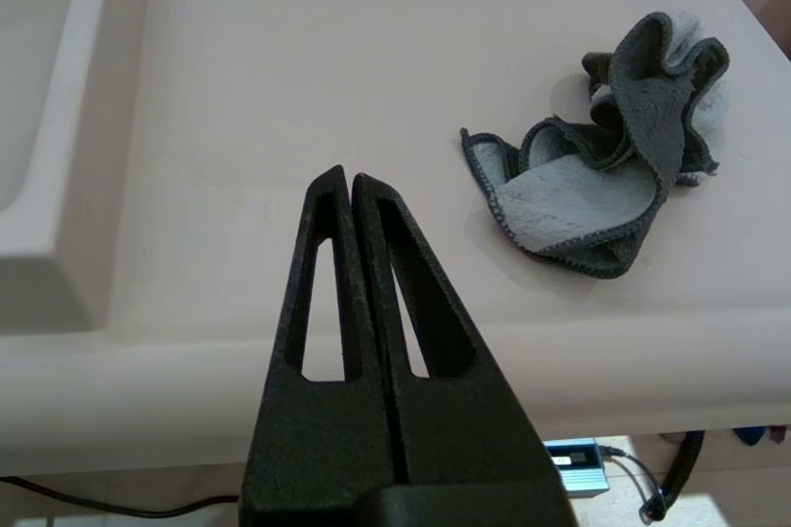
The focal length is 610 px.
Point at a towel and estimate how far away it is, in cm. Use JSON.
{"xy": [578, 186], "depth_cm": 25.9}
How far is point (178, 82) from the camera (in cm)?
33.1
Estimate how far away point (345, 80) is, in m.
0.337
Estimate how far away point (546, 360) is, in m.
0.245
